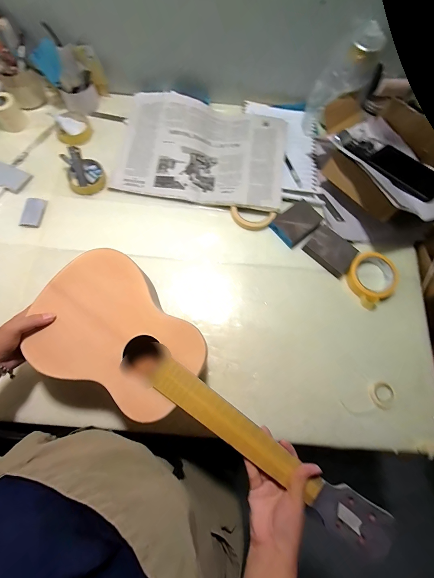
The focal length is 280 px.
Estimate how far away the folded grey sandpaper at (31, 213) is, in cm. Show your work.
Edge pixels: (38, 198), (28, 227)
Real size across the view ≈ 6.7 cm
Size in the image = √((38 − 28)² + (227 − 198)²) = 31 px
Distance = focal length × real size ÷ size in the image = 280 × 6.7 ÷ 31 = 60.5 cm
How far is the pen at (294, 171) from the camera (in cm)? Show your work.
Edge pixels: (284, 157), (301, 187)
Real size across the view ≈ 7.8 cm
Size in the image = √((301 − 284)² + (187 − 157)²) = 34 px
Distance = focal length × real size ÷ size in the image = 280 × 7.8 ÷ 34 = 64.2 cm
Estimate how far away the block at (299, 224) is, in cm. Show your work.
Edge pixels: (279, 238), (313, 207)
Real size across the view ≈ 9.8 cm
Size in the image = √((313 − 279)² + (238 − 207)²) = 46 px
Distance = focal length × real size ÷ size in the image = 280 × 9.8 ÷ 46 = 59.7 cm
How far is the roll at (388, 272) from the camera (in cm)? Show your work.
Edge pixels: (357, 255), (389, 298)
Real size across the view ≈ 11.1 cm
Size in the image = √((389 − 357)² + (298 − 255)²) = 54 px
Distance = focal length × real size ÷ size in the image = 280 × 11.1 ÷ 54 = 57.6 cm
